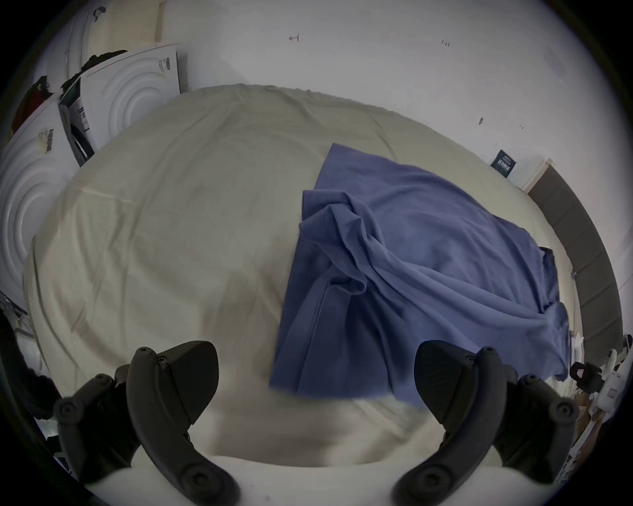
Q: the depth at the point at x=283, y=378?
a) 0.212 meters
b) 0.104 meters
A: b) 0.104 meters
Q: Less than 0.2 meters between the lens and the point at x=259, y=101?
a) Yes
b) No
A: b) No
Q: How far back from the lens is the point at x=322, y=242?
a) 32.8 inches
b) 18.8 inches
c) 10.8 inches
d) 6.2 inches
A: d) 6.2 inches
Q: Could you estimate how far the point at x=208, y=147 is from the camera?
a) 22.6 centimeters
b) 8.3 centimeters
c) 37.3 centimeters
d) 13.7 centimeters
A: a) 22.6 centimeters
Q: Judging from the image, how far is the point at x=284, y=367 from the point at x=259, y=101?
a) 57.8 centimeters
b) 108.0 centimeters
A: a) 57.8 centimeters
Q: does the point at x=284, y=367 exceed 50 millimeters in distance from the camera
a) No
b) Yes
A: b) Yes
